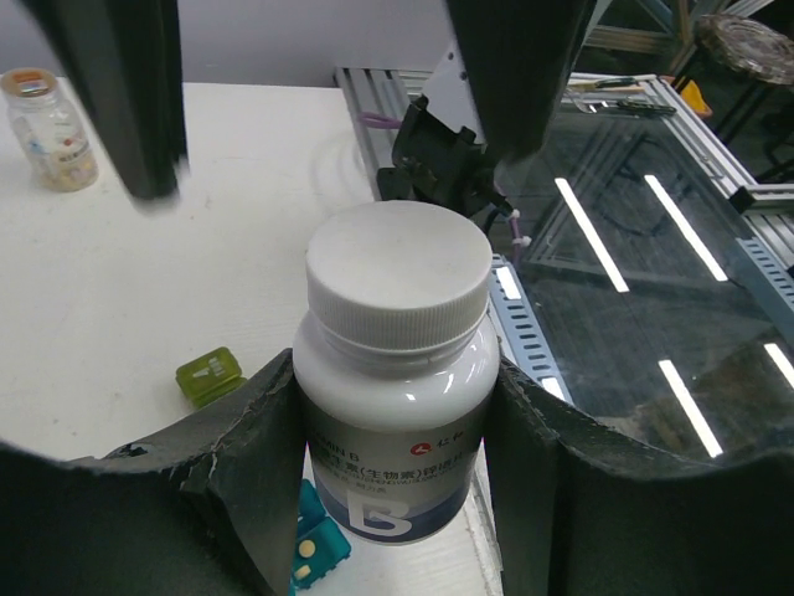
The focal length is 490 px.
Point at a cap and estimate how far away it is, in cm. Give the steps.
Location: (398, 270)
Edge pixels: (308, 276), (486, 276)
Size in the image = 486 - 308 = 178 px
Actual size ~ 3.5 cm
Distance from the camera = focal length * actual size / size in the image = 490 * 3.5 / 178 = 9.6 cm
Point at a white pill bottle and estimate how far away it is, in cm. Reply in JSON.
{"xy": [395, 348], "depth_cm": 9.4}
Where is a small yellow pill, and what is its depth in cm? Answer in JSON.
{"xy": [307, 549], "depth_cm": 30.9}
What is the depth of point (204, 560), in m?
0.070
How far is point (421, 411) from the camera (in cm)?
10.2
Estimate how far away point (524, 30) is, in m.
0.110
